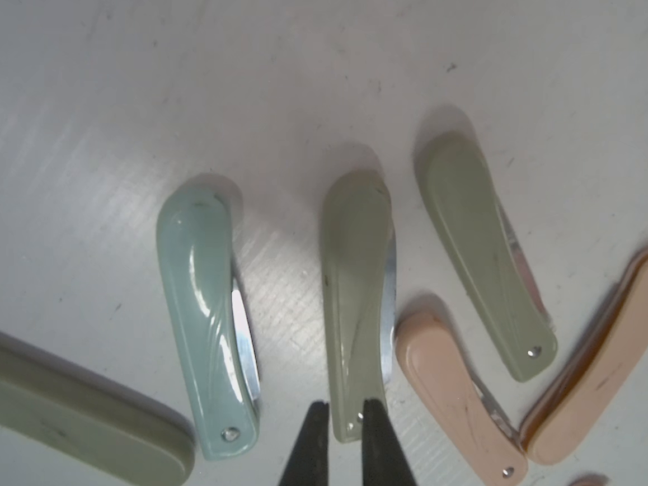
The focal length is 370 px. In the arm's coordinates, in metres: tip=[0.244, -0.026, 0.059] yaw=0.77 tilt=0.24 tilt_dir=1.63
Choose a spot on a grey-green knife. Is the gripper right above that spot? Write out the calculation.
Grey-green knife: pixel (357, 302)
Spot straight below the gripper: (301, 305)
Error right in the picture ≈ 0.018 m
Error up in the picture ≈ 0.005 m
Picture right, in the arm's axes = (cos(yaw), sin(yaw)) = (cos(0.77), sin(0.77)) = (0.718, 0.696)
Picture up, in the arm's axes = (-sin(yaw), cos(yaw)) = (-0.696, 0.718)
Move = error right × picture right + error up × picture up = 0.018 × (0.718, 0.696) + 0.005 × (-0.696, 0.718) = (0.009, 0.016) m
Goal = tip + move = (0.244, -0.026) + (0.009, 0.016) = (0.253, -0.010) m
Length of the move = √(0.009² + 0.016²) = 0.018 m
Lined up (within 0.02 m)? 0.018 < 0.02, so yes
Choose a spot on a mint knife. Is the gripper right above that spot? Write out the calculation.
Mint knife: pixel (206, 319)
Spot straight below the gripper: (301, 305)
Error right in the picture ≈ -0.033 m
Error up in the picture ≈ 0.001 m
Picture right, in the arm's axes = (cos(yaw), sin(yaw)) = (cos(0.77), sin(0.77)) = (0.718, 0.696)
Picture up, in the arm's axes = (-sin(yaw), cos(yaw)) = (-0.696, 0.718)
Move = error right × picture right + error up × picture up = -0.033 × (0.718, 0.696) + 0.001 × (-0.696, 0.718) = (-0.024, -0.022) m
Goal = tip + move = (0.244, -0.026) + (-0.024, -0.022) = (0.220, -0.048) m
Length of the move = √((-0.024)² + (-0.022)²) = 0.033 m
Lined up (within 0.02 m)? 0.033 ≥ 0.02, so no
